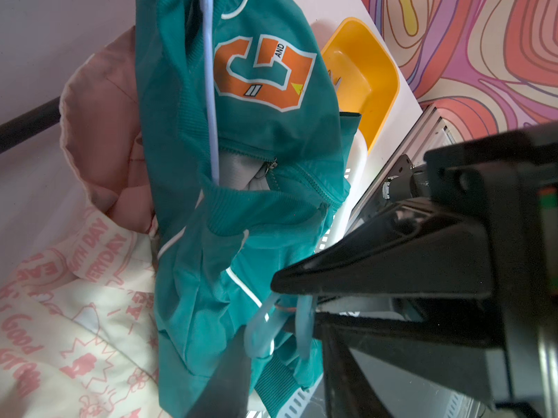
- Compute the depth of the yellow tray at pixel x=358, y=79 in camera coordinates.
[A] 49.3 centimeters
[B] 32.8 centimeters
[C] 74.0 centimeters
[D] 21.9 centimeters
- A
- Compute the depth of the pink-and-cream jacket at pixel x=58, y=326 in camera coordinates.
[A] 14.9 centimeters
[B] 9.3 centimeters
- A
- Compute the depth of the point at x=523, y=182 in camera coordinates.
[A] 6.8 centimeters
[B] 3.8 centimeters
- A
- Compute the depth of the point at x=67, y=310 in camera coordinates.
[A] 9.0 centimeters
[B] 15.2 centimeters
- B
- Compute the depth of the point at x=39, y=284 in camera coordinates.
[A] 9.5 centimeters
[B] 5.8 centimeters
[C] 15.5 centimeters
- C
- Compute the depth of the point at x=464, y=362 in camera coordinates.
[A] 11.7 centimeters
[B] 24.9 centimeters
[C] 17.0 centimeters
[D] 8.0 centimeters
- D
